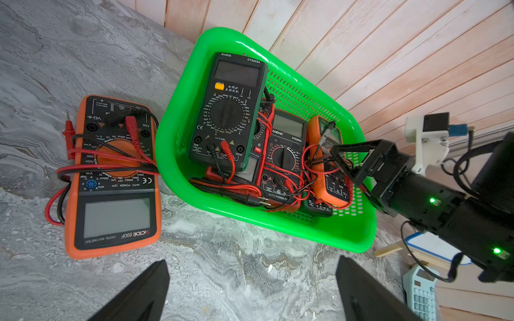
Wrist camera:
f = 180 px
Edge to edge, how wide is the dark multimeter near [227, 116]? about 7.5 cm
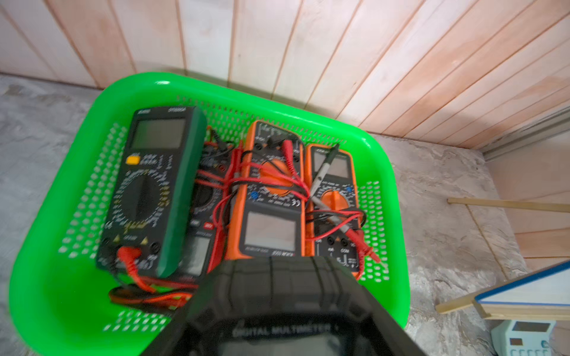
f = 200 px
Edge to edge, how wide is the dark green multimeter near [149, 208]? about 7.7 cm
